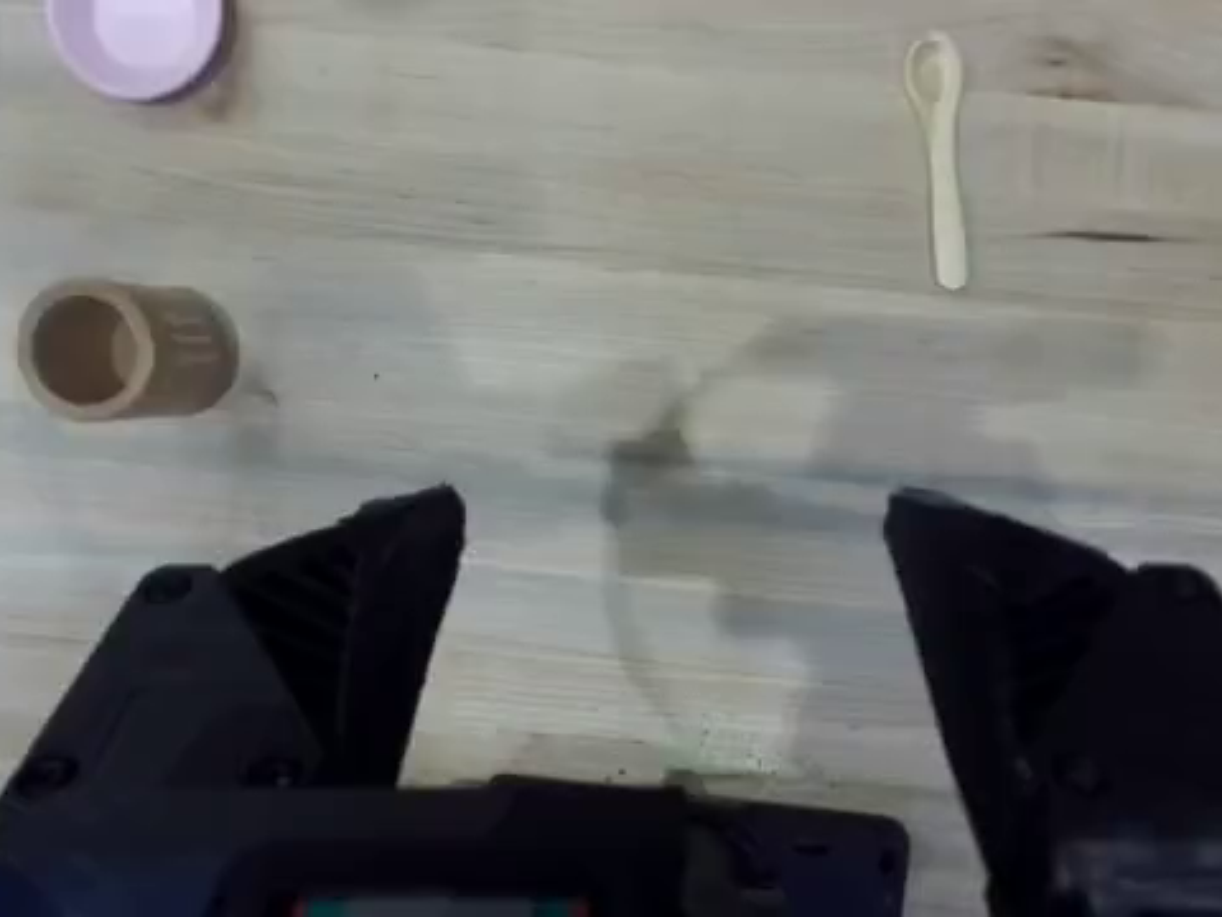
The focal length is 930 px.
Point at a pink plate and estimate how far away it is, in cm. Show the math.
Pixel: (136, 47)
Edges: (59, 50), (215, 50)
Size in the image = 215 − 59 = 156 px
True size ≈ 7.0 cm
Distance from the camera = focal length × true size ÷ size in the image = 930 × 7.0 ÷ 156 = 41.7 cm
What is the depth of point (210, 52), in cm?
41.0
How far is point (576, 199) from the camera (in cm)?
42.1
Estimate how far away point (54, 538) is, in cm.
44.3
